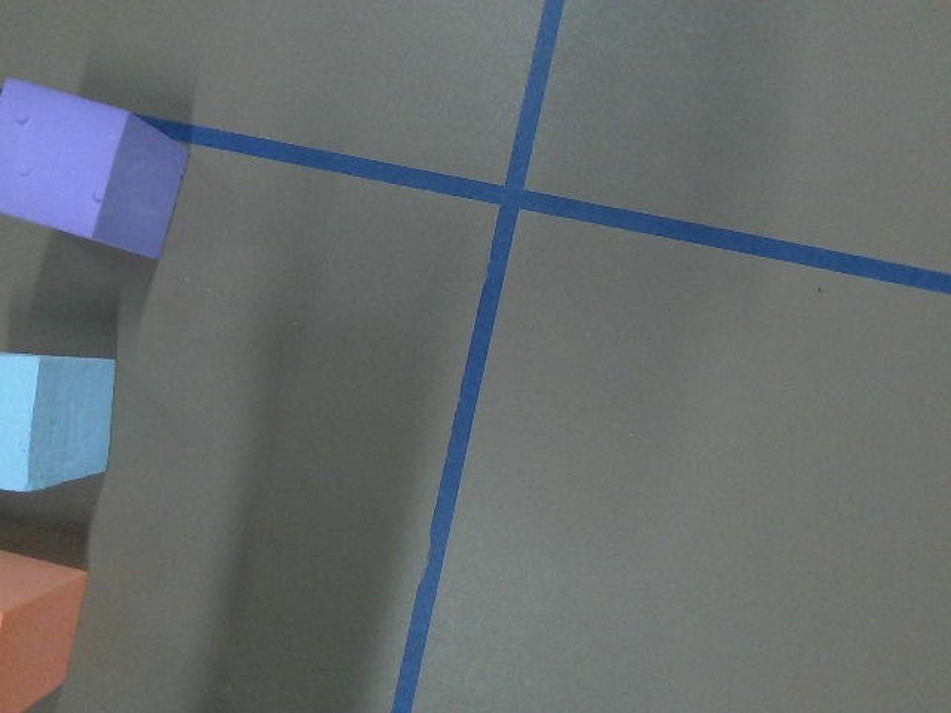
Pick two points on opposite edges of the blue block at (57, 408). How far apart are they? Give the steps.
Real span ≈ 6.2 cm
Endpoints: (57, 357), (57, 484)
Span in pixels = 484 - 357 = 127 px
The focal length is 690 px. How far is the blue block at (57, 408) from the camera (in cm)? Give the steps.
Depth = focal length · real span / span in pixels = 690 · 6.2 / 127 = 33.7 cm
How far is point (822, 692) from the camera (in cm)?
35.0
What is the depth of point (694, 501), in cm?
35.5
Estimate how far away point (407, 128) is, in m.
0.365
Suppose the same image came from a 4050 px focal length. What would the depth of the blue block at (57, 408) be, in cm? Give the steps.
Depth = focal length · real span / span in pixels = 4050 · 6.2 / 127 = 197.7 cm
